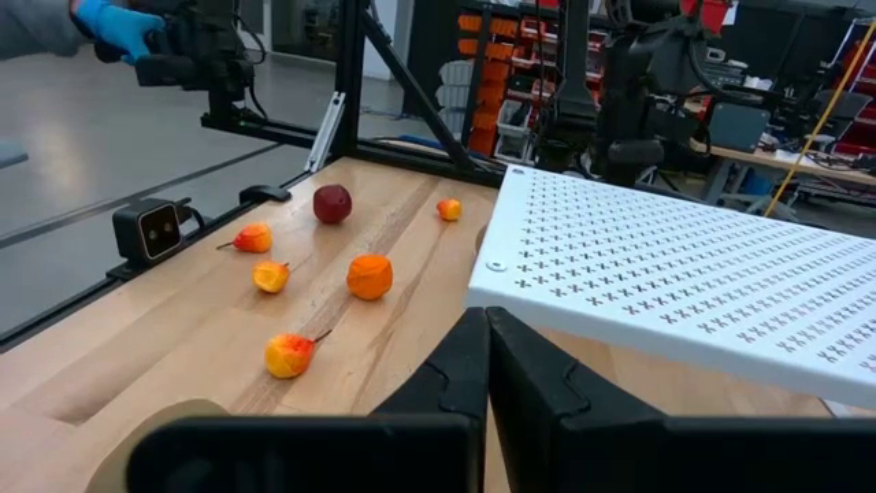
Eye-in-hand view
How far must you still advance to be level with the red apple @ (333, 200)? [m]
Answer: About 0.417 m
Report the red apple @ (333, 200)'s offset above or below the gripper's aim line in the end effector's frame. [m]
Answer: Down by 0.076 m
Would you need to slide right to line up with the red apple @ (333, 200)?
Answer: No
